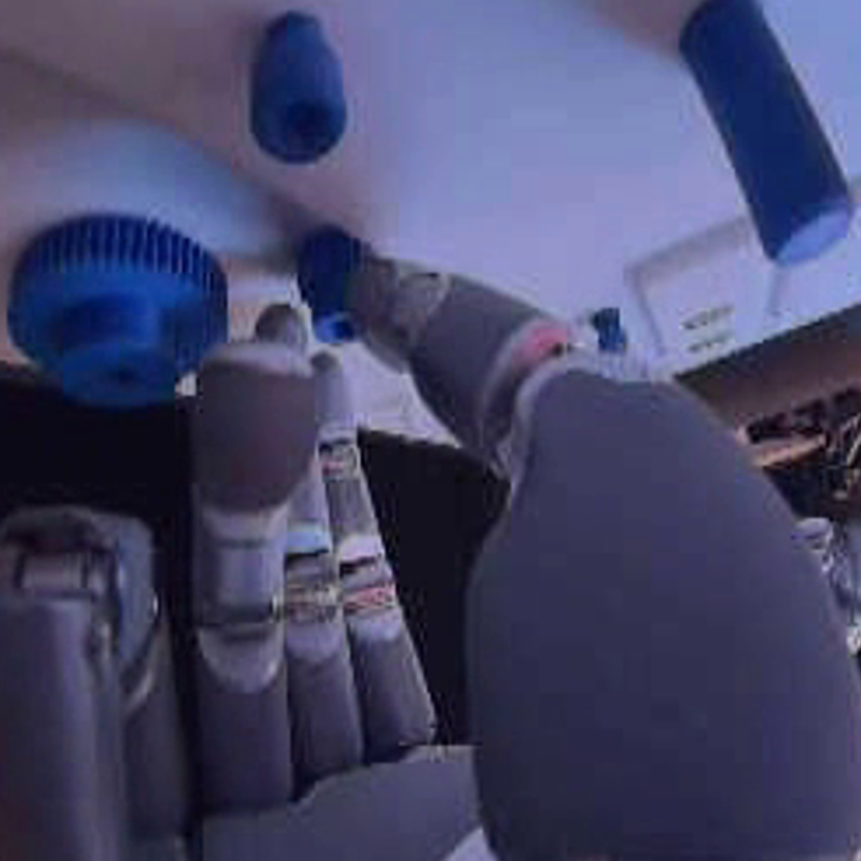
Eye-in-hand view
The stubby peg at (299,92) — real length? Reply in plain English.
It measures roughly 1.9 cm.
distance from camera to the stubby peg at (299,92)? Reply in plain English.
Close to 5.0 cm.
Can you tell me whether the longer cylinder at (768,120) or the blue toothed gear at (117,309) is closer to the camera? Reply in plain English.
The closer one is the longer cylinder.
